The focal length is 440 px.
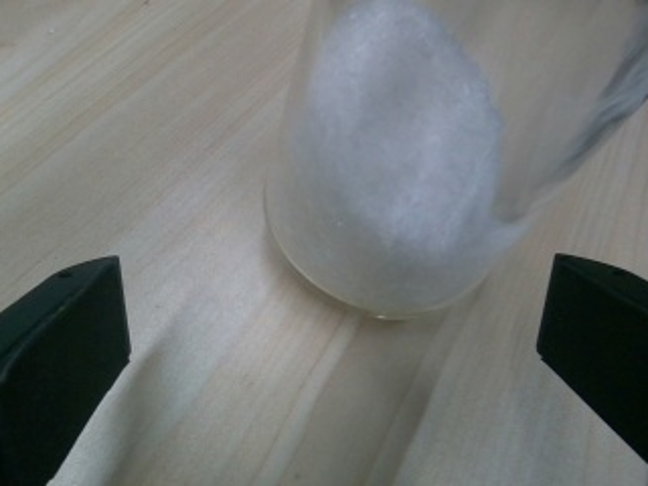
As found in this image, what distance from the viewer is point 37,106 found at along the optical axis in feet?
0.393

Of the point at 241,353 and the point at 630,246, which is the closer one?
the point at 241,353

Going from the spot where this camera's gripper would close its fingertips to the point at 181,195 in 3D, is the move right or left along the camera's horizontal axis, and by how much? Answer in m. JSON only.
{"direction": "left", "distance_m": 0.039}

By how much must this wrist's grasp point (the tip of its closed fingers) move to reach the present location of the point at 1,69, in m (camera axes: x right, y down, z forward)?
(-0.097, -0.060, 0.010)

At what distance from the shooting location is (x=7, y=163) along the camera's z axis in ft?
0.357

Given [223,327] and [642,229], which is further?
[642,229]

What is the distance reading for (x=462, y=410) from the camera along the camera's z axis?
0.103m

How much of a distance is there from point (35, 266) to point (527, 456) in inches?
4.74

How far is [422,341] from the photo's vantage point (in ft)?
0.361

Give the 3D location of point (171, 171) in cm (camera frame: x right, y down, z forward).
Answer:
(-4.2, -2.0, 11.8)

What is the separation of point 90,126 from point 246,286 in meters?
0.066

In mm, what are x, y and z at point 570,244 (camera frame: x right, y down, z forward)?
(72, 0, 135)

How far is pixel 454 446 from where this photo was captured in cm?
9.8

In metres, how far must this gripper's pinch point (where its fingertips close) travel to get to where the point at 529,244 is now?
0.062

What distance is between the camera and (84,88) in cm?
12.6

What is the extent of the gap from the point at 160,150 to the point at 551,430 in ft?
0.398

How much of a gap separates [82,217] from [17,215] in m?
0.015

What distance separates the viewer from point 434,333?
112mm

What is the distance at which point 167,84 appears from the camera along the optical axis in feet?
0.438

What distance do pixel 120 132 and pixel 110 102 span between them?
13 mm

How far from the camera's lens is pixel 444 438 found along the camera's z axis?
9.9cm

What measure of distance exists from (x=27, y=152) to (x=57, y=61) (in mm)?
37

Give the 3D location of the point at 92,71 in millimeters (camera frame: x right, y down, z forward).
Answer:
(-72, -53, 130)
